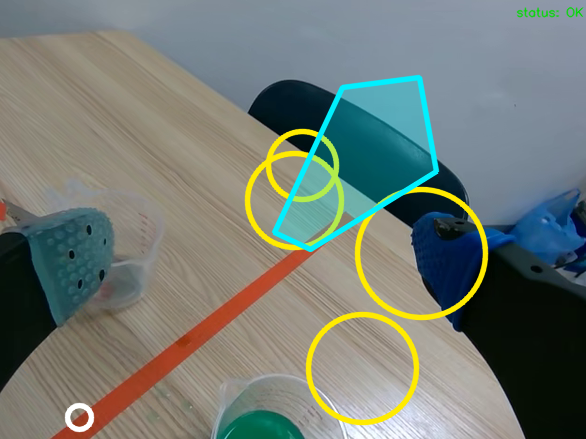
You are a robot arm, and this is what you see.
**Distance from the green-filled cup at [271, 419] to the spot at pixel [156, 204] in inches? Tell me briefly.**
11.7 inches or so.

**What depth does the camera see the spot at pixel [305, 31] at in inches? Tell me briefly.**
Its depth is about 34.7 inches.

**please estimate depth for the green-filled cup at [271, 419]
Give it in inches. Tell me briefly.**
Estimated at 11.8 inches.

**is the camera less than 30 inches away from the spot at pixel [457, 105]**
no

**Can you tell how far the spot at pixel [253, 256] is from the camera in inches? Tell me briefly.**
18.0 inches from the camera.

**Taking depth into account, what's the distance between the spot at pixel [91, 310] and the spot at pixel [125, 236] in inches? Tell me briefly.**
About 3.5 inches apart.

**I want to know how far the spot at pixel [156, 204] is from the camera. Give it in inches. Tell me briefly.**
18.6 inches, roughly.

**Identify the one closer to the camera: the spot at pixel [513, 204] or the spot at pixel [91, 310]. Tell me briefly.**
Closer: the spot at pixel [91, 310]

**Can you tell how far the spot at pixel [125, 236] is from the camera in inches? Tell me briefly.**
The depth is 16.2 inches.

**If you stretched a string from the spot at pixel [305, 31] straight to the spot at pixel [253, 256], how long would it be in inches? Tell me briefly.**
Looks like 26.2 inches.

